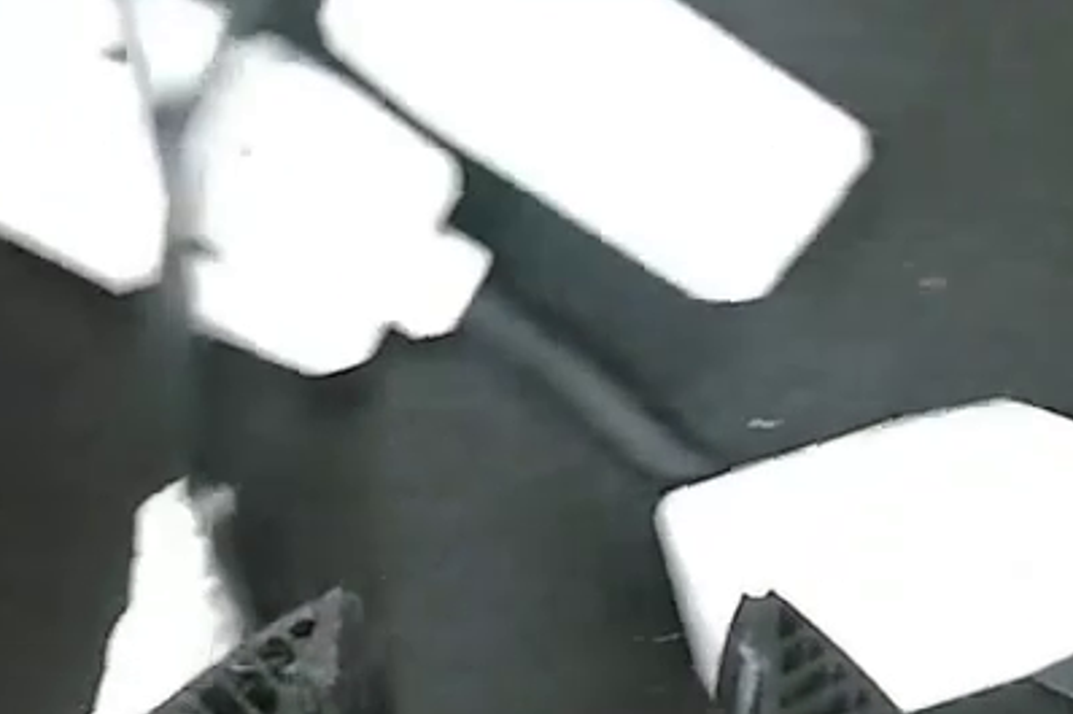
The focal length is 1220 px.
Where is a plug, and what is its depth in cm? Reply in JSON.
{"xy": [311, 208], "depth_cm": 13.3}
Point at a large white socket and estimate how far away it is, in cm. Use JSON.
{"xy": [591, 76], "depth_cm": 12.3}
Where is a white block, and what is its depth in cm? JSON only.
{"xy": [907, 548], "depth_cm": 14.1}
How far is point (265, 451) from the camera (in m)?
0.161
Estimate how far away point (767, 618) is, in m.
0.124
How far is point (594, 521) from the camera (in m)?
0.164
